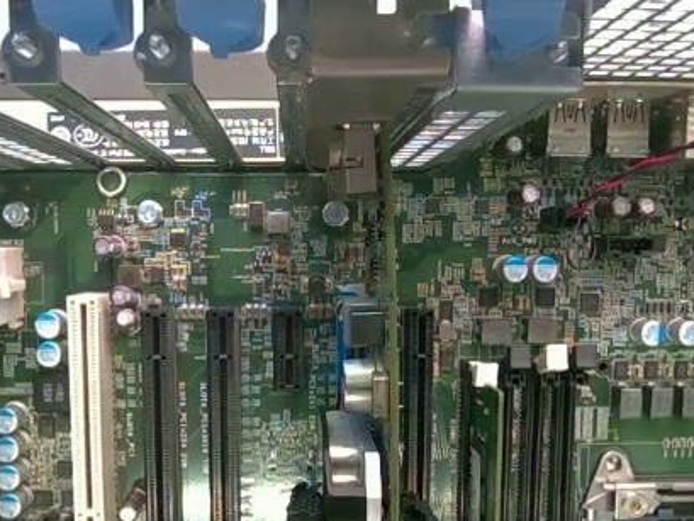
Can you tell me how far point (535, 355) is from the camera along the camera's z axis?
0.691 feet

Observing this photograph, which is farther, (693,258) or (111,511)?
(693,258)

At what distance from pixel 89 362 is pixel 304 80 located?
131mm

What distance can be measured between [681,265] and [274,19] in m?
0.17

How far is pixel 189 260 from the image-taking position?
0.692ft

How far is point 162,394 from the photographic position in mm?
210

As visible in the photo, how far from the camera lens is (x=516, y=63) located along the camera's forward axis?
0.348 ft

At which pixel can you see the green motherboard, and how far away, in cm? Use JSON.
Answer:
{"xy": [238, 231], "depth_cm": 21.2}

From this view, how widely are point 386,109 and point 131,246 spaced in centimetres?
11.8

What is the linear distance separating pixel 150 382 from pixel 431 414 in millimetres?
91

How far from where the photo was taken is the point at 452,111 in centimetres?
11.9

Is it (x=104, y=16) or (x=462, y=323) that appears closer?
(x=104, y=16)

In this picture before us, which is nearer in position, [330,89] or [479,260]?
[330,89]

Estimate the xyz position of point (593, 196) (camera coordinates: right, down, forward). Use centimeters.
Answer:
(7.6, -2.0, 21.2)

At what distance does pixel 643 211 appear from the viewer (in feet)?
0.69

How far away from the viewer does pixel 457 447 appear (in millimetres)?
216

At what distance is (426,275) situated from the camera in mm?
216

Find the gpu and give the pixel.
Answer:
[353,477]

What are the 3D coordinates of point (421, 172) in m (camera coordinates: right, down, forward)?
(0.023, -0.028, 0.215)
